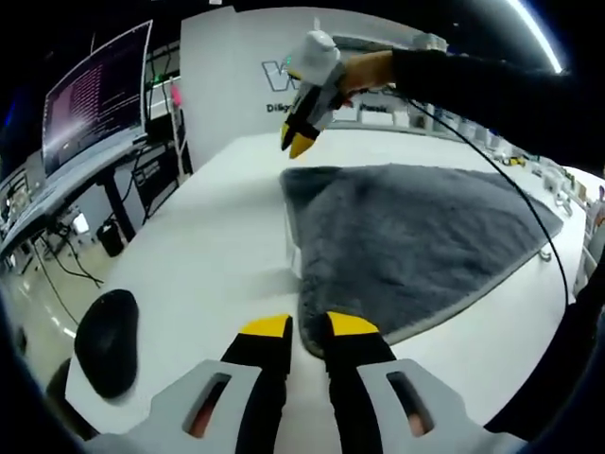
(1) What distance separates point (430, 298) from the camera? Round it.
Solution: Roughly 12 cm from the viewpoint.
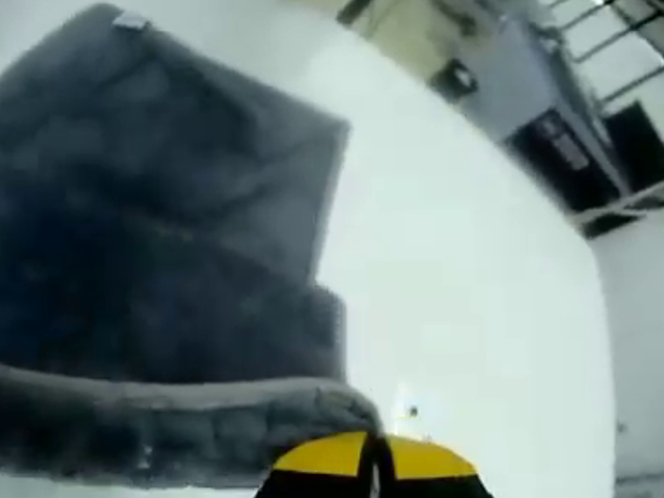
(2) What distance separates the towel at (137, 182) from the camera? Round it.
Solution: Roughly 23 cm from the viewpoint.
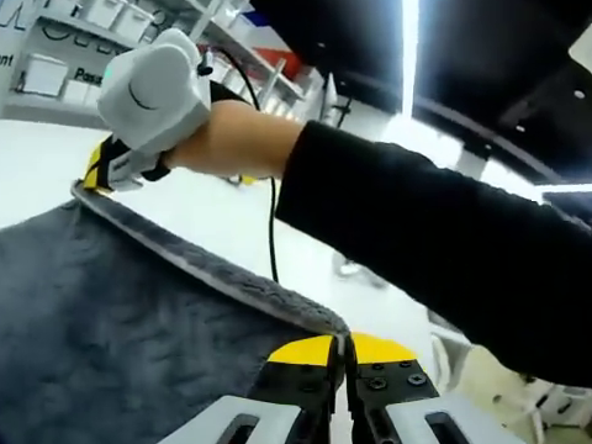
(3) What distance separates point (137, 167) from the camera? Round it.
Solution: Roughly 18 cm from the viewpoint.
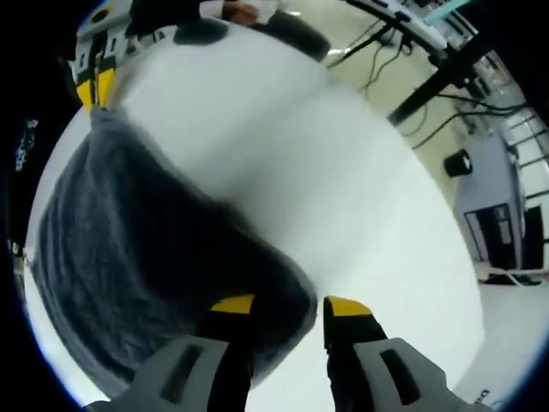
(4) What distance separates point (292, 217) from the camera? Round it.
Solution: Roughly 14 cm from the viewpoint.
